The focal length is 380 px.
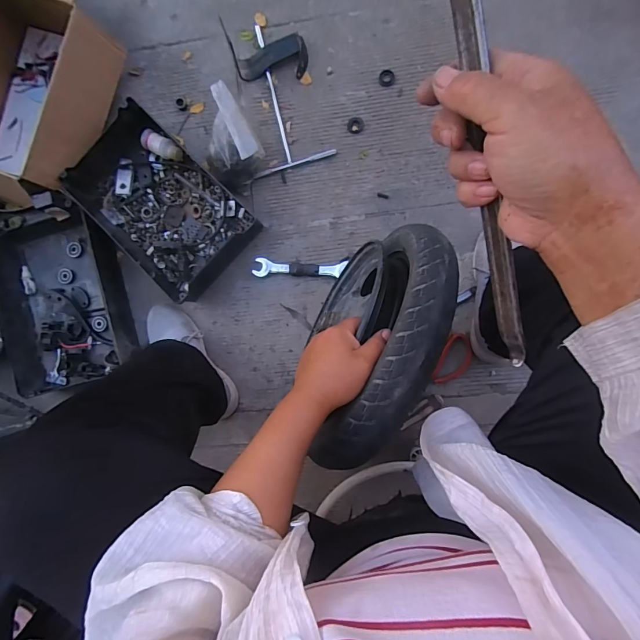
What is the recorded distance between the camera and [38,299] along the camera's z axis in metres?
0.807

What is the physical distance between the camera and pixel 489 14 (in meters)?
0.723

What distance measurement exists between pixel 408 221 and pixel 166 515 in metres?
0.616

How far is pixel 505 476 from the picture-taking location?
26.6 cm

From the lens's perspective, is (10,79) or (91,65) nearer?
(91,65)

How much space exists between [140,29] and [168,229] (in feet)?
1.415

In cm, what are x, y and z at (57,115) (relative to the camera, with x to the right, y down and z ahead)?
(-46.9, -36.5, 68.7)

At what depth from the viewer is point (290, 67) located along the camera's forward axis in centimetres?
74.7

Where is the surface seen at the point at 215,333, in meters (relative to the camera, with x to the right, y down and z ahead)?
(-0.208, 0.026, 0.764)

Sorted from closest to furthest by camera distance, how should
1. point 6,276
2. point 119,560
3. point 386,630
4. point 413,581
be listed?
point 386,630 < point 413,581 < point 119,560 < point 6,276

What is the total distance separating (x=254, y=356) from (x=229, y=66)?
1.902 ft

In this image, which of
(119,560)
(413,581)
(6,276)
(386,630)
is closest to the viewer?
(386,630)

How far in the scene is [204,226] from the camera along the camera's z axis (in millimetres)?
743

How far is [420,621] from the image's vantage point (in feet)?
0.639

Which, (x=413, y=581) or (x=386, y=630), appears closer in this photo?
(x=386, y=630)

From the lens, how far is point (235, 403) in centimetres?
73.3

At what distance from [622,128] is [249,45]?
712 millimetres

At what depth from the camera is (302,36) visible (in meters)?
0.748

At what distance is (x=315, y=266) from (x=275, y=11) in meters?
0.516

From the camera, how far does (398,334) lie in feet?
1.261

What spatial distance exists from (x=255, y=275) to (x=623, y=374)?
0.615 metres

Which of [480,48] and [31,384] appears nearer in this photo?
[480,48]

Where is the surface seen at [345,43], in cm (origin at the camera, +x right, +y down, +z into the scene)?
(5.0, -53.9, 74.9)
